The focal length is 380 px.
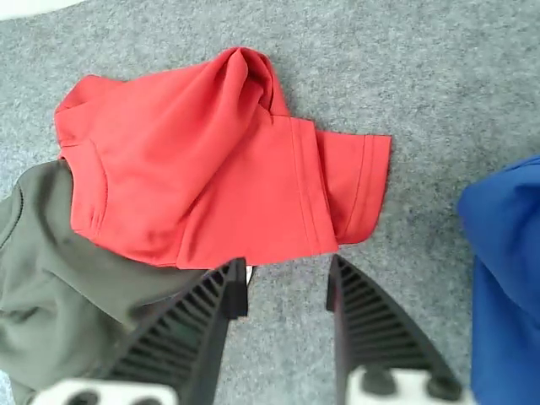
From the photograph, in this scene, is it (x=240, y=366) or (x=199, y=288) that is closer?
(x=199, y=288)

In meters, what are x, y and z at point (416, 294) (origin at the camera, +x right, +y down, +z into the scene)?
(0.095, 0.058, 0.245)

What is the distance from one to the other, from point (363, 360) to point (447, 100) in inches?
9.46

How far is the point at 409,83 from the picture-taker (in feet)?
0.93

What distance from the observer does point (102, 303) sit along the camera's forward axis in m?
0.23

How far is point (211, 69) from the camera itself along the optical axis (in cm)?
25.9

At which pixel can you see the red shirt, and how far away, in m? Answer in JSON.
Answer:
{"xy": [212, 169], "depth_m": 0.239}

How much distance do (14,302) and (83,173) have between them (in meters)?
0.09

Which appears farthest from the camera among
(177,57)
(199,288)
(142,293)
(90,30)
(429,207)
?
(90,30)

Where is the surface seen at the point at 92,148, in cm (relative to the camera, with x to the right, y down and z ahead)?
(-12.5, -3.9, 27.2)

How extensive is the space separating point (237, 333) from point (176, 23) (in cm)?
29.3

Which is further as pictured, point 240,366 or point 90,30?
point 90,30

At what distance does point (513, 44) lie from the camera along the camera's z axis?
0.27 meters

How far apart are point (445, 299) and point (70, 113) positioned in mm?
335

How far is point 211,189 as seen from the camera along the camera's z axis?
248mm

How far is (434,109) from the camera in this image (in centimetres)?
27.2

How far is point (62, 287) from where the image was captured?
0.23 meters

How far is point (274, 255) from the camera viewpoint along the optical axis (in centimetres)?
24.7
